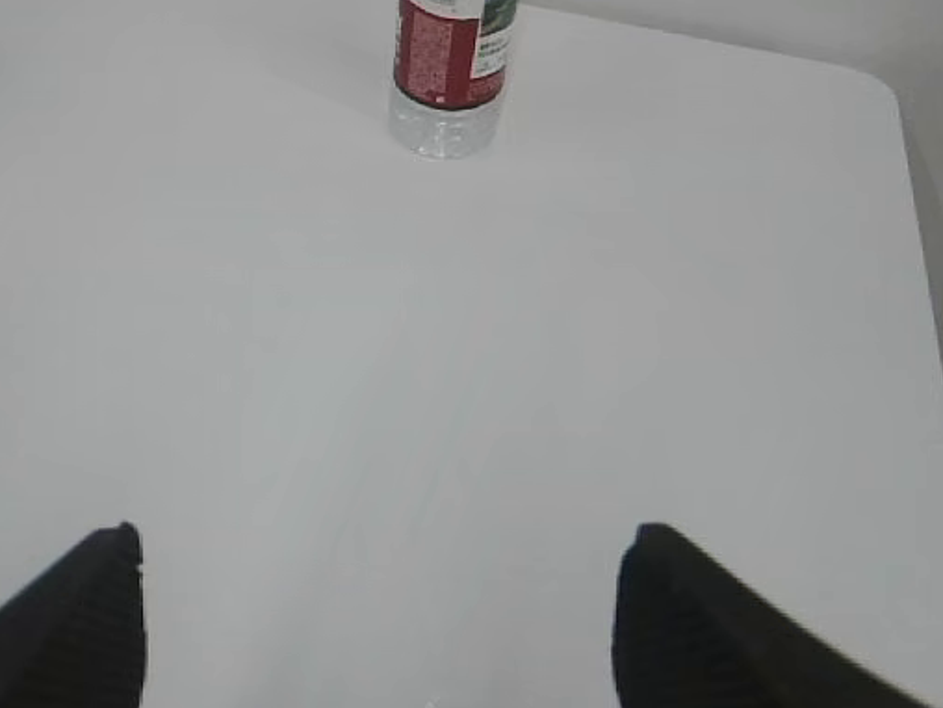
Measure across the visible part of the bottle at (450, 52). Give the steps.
Physical size ≈ 5.8 cm
Endpoints: (398, 48), (507, 58)
Size in pixels = √((507 - 398)² + (58 - 48)²) = 109 px
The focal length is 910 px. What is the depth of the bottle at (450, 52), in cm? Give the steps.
Depth = focal length · physical size / size in pixels = 910 · 5.8 / 109 = 48.4 cm
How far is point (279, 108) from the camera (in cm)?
54.0
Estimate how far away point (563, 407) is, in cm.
41.5
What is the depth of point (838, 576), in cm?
37.2
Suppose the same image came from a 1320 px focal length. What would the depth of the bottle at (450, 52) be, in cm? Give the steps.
Depth = focal length · physical size / size in pixels = 1320 · 5.8 / 109 = 70.2 cm
